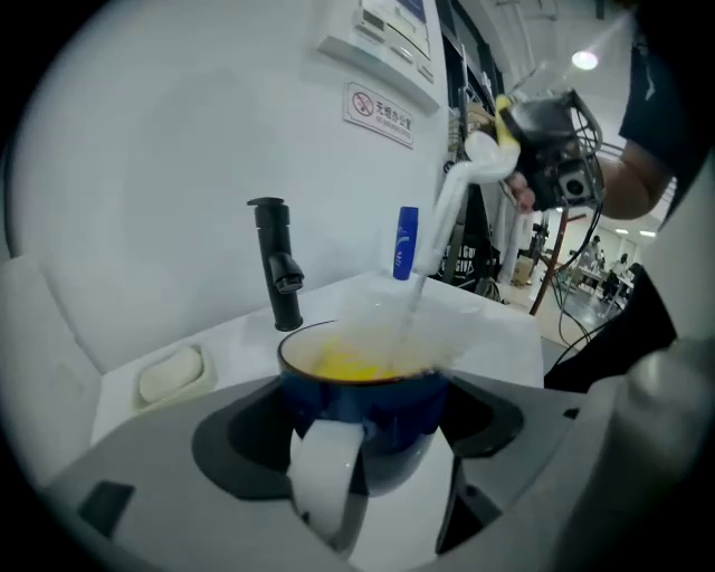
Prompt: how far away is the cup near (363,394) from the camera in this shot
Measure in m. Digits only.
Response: 0.060

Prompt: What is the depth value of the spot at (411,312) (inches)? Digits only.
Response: 12.1

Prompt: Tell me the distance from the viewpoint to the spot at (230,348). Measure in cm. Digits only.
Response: 20.1

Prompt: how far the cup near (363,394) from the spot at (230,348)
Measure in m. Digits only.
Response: 0.238

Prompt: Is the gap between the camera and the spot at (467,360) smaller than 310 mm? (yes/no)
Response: Yes

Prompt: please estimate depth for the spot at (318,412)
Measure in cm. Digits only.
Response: 6.5

